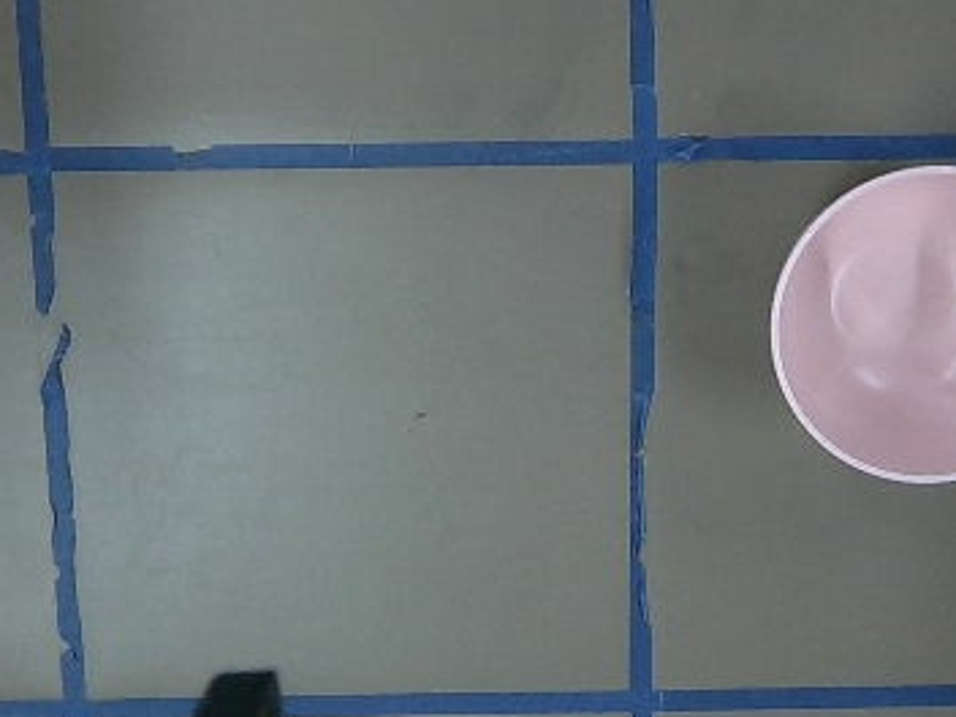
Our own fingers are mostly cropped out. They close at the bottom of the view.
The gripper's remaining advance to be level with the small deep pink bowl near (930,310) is 36 cm.
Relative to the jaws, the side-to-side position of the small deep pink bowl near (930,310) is 14 cm to the right.
